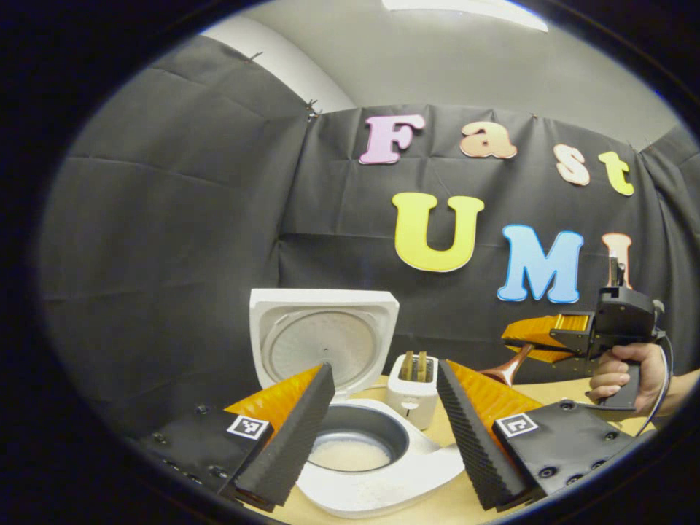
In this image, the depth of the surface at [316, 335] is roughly 35.8 centimetres.
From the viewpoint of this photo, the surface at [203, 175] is 65.5 centimetres away.
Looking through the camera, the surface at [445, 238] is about 81.4 centimetres away.
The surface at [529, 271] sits 66.7 centimetres from the camera.
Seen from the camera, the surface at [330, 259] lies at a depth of 96.5 centimetres.
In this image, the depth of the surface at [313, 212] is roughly 101.9 centimetres.
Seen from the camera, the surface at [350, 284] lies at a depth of 93.2 centimetres.
